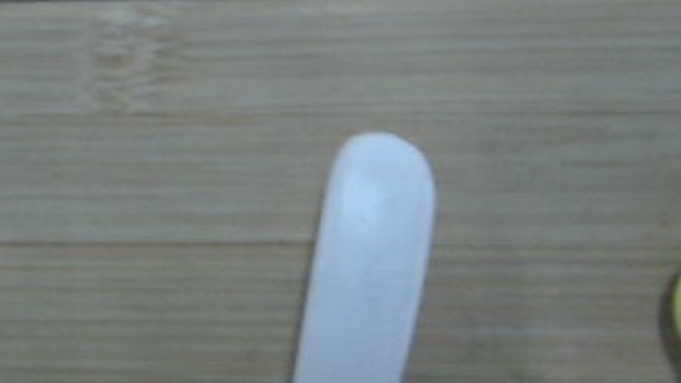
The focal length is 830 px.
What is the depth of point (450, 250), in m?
0.14
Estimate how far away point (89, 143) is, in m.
0.14
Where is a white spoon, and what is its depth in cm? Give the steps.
Location: (371, 255)
Edge pixels: (305, 314), (412, 332)
Span in pixels = √((412 − 305)² + (332 − 314)²) = 109 px
Real span ≈ 1.8 cm
Depth = focal length × real span ÷ span in pixels = 830 × 1.8 ÷ 109 = 13.7 cm
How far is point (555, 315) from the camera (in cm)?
13.5
